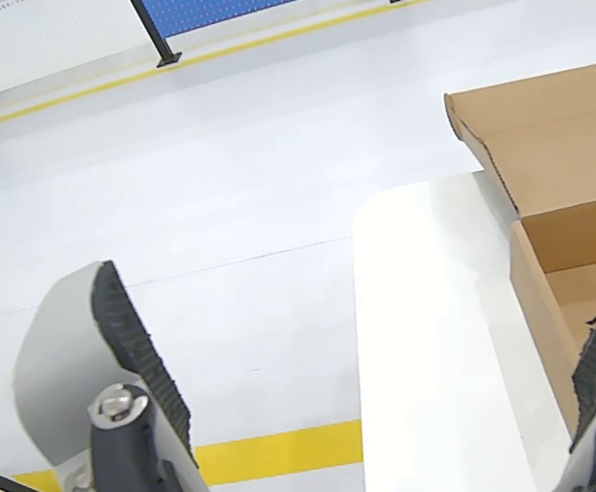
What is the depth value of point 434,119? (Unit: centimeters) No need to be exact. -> 181 cm
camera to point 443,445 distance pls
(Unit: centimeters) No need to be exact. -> 29 cm
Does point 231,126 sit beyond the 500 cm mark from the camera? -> no
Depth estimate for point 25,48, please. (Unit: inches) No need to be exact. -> 123 in
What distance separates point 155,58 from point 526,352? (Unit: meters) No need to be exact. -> 3.30 m
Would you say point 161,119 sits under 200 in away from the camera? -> yes
